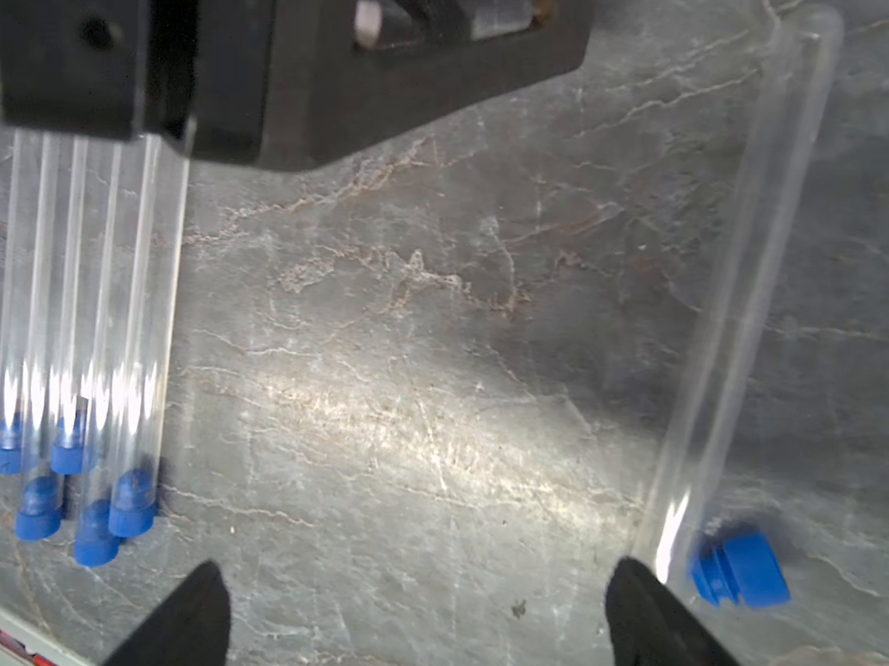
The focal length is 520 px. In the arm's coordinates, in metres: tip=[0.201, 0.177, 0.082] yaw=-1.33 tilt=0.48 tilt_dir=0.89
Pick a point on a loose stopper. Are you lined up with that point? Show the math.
Loose stopper: at (740, 578)
Going straight down, the gripper lands at: (487, 451)
Gap right in the image ≈ 0.069 m
Gap up in the image ≈ -0.023 m
Image right, in the arm's axes = (cos(yaw), sin(yaw)) = (cos(-1.33), sin(-1.33)) = (0.238, -0.971)
Image up, in the arm's axes = (-sin(yaw), cos(yaw)) = (0.971, 0.238)
Move = gap right · image right + gap up · image up = 0.069 · (0.238, -0.971) + (-0.023) · (0.971, 0.238) = (-0.006, -0.072) m
Goal = tip + move = (0.201, 0.177) + (-0.006, -0.072) = (0.195, 0.105) m
Length of the move = √((-0.006)² + (-0.072)²) = 0.072 m
Lined up (within 0.02 m)? 0.072 ≥ 0.02, so no
